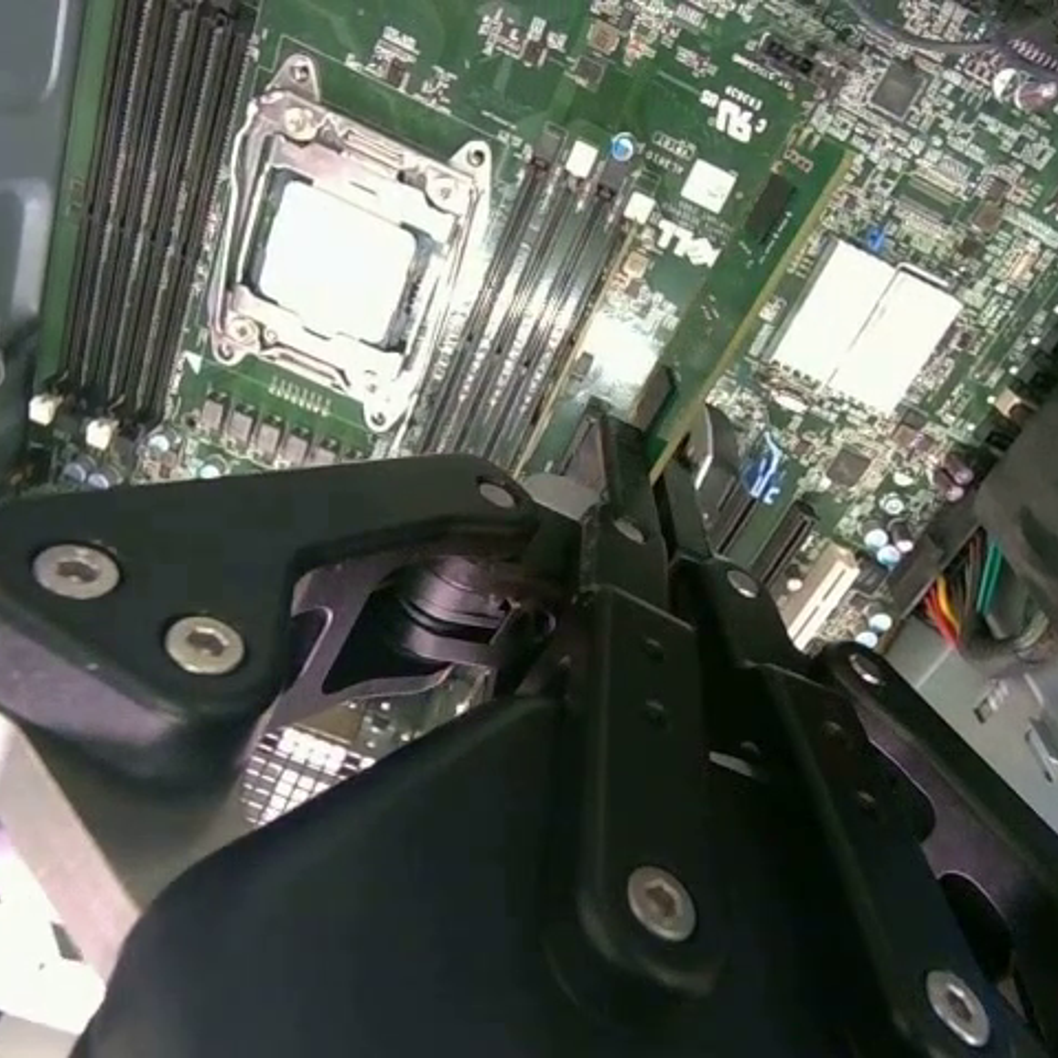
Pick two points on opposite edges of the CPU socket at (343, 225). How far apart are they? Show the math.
Physical size ≈ 8.4 cm
Edge pixels: (280, 366), (385, 135)
Apparent size = sqrt((385 - 280)^2 + (366 - 135)^2) = 254 px
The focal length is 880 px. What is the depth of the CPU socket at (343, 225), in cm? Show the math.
Distance = focal length * physical size / apparent size = 880 * 8.4 / 254 = 29.1 cm
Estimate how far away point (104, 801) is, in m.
0.065
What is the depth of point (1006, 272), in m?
0.267
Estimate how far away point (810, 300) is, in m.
0.264
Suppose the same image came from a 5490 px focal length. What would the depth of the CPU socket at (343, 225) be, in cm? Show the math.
Distance = focal length * physical size / apparent size = 5490 * 8.4 / 254 = 181.6 cm
